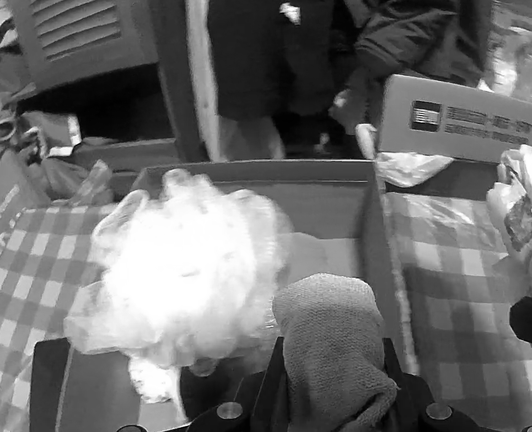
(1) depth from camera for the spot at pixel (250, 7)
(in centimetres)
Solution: 47.6 cm.
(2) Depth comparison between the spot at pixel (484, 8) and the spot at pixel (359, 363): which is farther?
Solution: The spot at pixel (484, 8).
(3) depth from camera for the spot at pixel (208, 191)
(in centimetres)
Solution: 23.4 cm.
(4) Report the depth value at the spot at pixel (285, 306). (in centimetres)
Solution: 10.0 cm.
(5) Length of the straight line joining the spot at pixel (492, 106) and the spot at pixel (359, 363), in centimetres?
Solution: 57.2 cm.
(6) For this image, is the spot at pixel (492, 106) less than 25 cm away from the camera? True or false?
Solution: False.
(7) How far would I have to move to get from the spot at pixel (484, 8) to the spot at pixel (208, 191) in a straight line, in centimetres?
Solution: 51.2 cm.
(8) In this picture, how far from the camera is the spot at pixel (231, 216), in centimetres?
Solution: 22.9 cm.
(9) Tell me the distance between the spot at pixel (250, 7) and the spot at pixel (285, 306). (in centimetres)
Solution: 52.7 cm.
